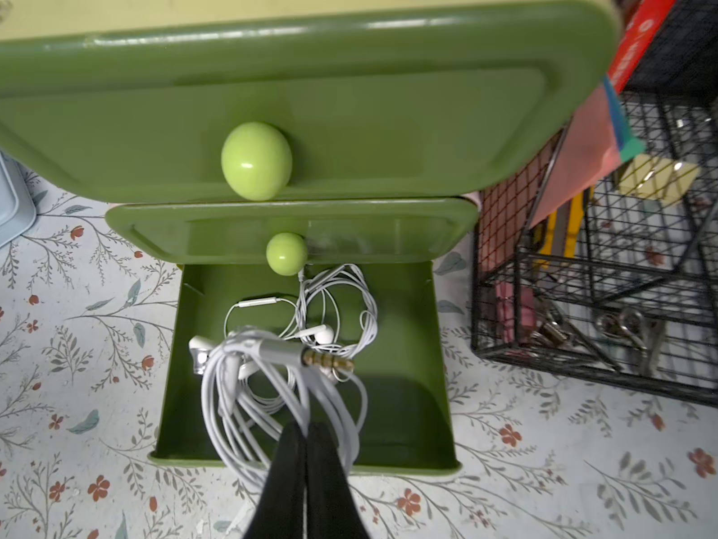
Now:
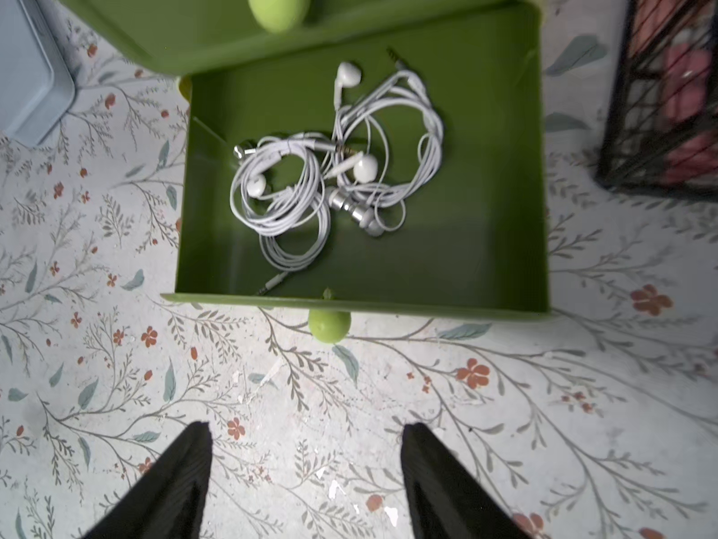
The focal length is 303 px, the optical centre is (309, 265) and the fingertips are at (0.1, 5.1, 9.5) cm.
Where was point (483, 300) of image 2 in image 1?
[414, 455]
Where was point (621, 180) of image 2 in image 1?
[484, 354]
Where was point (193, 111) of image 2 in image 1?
[184, 279]
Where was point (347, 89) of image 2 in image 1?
[308, 265]
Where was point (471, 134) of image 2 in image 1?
[396, 314]
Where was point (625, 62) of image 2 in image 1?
[477, 277]
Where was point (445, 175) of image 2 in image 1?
[380, 339]
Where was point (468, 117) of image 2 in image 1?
[392, 299]
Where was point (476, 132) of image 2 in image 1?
[399, 312]
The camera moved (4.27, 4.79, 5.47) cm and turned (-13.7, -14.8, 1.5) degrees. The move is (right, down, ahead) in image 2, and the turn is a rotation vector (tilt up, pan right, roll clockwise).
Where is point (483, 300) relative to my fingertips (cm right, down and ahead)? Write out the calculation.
Match in image 1: (414, 455)
Lens distortion: small, but non-square pixels can throw off triangulation
Depth ≈ 17.2 cm
Right of the camera = (x - centre x) * depth / focal length = (483 - 309) * 17.2 / 303 = 9.9 cm
Down from the camera = (y - centre y) * depth / focal length = (300 - 265) * 17.2 / 303 = 2.0 cm
Offset = (right, down, depth) - fingertips = (9.9, 2.0, 17.2) - (0.1, 5.1, 9.5) = (9.8, -3.1, 7.7) cm
If I closed now, would that point be between the fingertips? no
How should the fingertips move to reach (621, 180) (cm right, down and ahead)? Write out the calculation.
Match in image 1: (484, 354)
Lens distortion: small, but non-square pixels can throw off triangulation
Depth ≈ 15.4 cm
Right of the camera ≈ 15.9 cm
Down from the camera ≈ -4.0 cm
Offset = (right, down, depth) - fingertips = (15.9, -4.0, 15.4) - (0.1, 5.1, 9.5) = (15.8, -9.1, 5.9) cm
If I closed now, would that point be between the fingertips? no
